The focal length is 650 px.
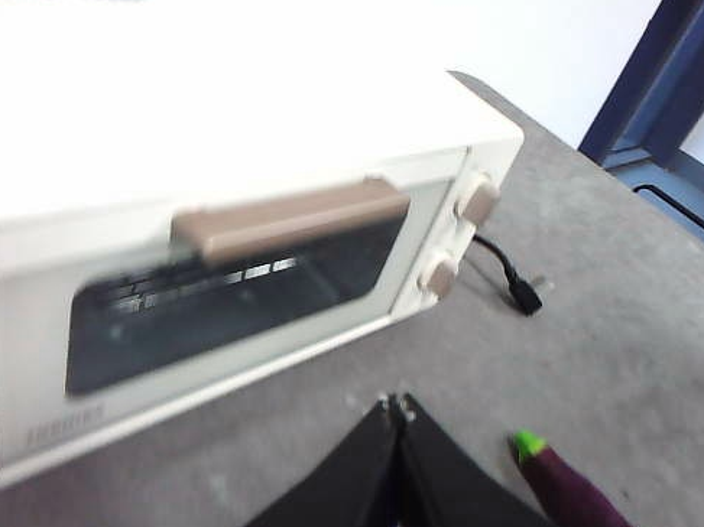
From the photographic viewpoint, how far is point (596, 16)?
133.9 centimetres

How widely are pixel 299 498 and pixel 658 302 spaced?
0.772m

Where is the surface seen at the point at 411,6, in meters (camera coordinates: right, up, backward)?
(0.087, 0.374, -0.966)

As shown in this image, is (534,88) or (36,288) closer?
(36,288)

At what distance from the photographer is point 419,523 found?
94mm

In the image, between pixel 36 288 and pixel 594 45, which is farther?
pixel 594 45

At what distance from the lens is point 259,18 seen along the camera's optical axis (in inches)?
19.34

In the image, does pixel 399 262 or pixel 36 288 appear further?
pixel 399 262

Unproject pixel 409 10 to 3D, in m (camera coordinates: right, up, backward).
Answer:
(0.085, 0.369, -0.968)

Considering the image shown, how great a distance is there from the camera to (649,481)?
0.534 m

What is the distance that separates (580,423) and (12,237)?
1.544 feet

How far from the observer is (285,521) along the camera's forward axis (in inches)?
3.25

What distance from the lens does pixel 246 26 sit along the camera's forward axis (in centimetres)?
47.2

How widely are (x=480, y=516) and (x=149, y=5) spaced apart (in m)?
0.447

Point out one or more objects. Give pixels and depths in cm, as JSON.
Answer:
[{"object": "oven", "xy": [200, 212], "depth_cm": 32.0}]

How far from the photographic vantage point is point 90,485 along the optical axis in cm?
40.4

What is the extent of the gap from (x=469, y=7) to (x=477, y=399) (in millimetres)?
730

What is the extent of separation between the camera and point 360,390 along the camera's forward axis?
0.524m
